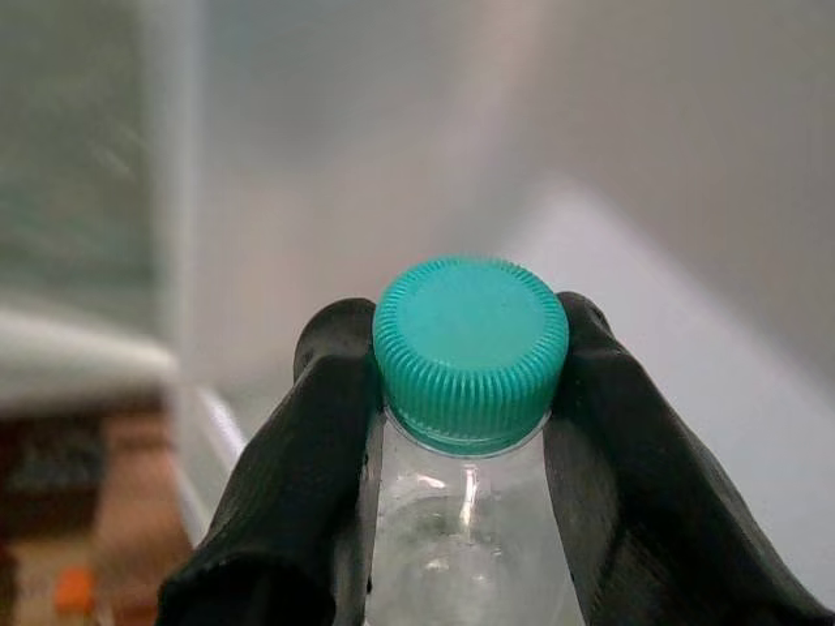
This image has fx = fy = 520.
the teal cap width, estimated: 1.1 inches
